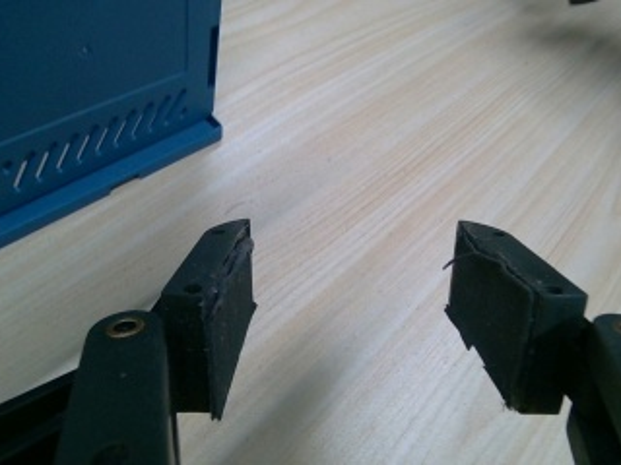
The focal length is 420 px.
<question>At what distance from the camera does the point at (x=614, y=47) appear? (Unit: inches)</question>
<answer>around 11.6 in</answer>
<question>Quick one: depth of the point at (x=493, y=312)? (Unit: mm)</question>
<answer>around 84 mm</answer>
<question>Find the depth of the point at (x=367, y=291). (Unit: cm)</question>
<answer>around 15.4 cm</answer>
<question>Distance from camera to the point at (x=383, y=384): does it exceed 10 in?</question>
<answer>no</answer>
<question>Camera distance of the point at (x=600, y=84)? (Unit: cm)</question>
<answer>around 26.6 cm</answer>
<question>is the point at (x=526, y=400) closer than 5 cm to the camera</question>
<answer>no</answer>
